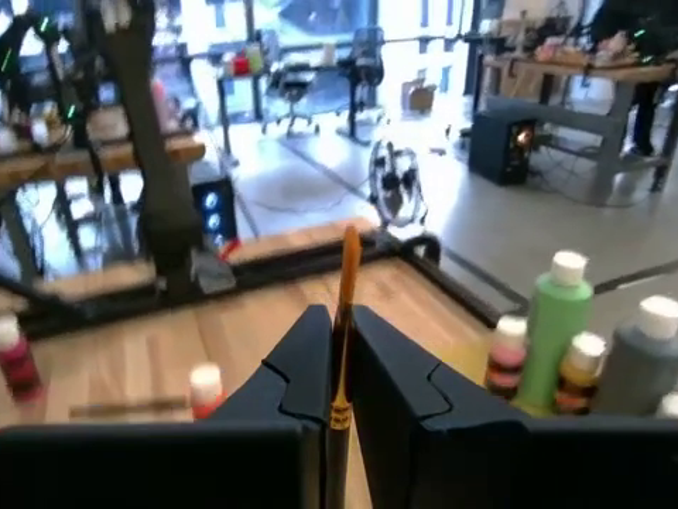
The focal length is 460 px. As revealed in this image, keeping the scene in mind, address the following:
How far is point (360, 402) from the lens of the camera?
3.44 inches

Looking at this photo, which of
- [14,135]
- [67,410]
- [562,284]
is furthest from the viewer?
[14,135]

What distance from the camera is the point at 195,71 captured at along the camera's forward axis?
13.990 feet

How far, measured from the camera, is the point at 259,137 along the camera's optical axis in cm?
509.0

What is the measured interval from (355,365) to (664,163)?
3.952 meters

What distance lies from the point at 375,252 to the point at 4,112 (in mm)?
1811

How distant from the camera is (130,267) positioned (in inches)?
29.92

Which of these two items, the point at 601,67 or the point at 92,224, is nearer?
the point at 92,224

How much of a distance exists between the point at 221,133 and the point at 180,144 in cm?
328.9

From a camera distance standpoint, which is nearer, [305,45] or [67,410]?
[67,410]

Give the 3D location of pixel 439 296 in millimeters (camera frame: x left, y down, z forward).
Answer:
(-147, 61, 690)

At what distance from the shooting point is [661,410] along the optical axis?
0.372 metres

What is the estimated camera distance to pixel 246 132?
519.1 centimetres

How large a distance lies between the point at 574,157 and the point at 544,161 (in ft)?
0.674

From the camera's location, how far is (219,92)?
4297 millimetres

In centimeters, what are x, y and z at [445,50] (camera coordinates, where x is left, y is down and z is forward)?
(-114.5, -220.6, 503.1)

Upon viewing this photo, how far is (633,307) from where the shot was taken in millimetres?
2144
